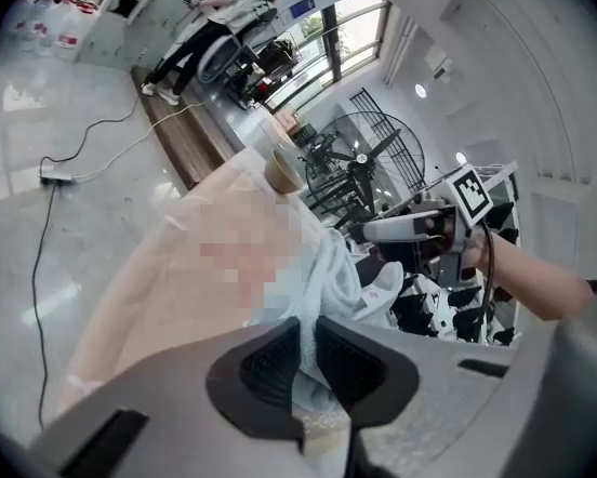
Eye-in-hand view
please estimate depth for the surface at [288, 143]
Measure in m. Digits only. 3.712
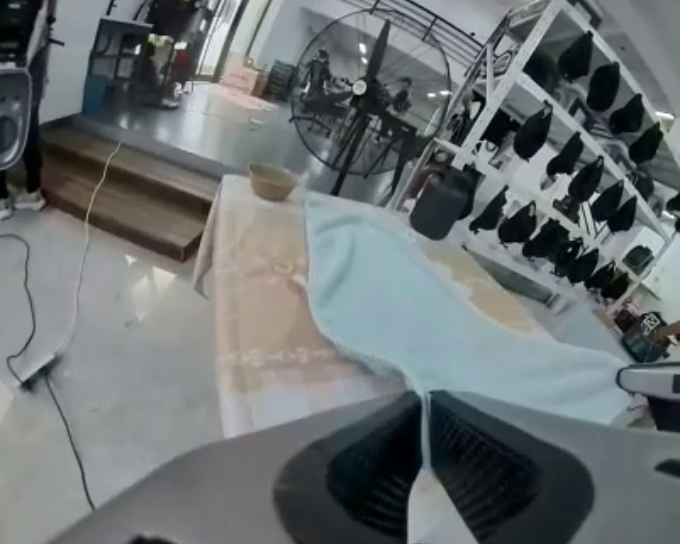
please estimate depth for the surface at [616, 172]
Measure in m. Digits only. 0.810
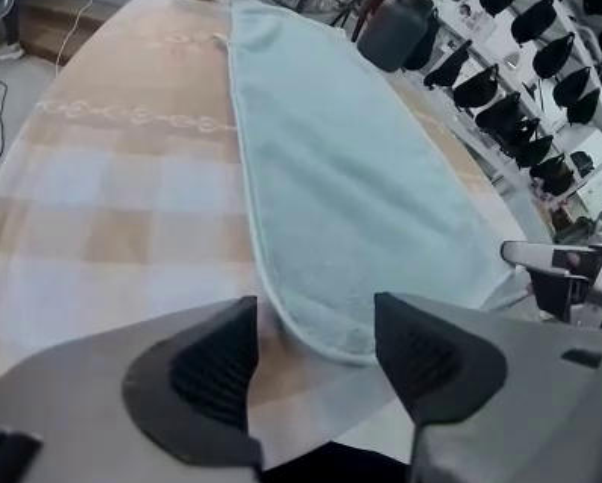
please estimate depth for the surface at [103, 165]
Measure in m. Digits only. 0.111
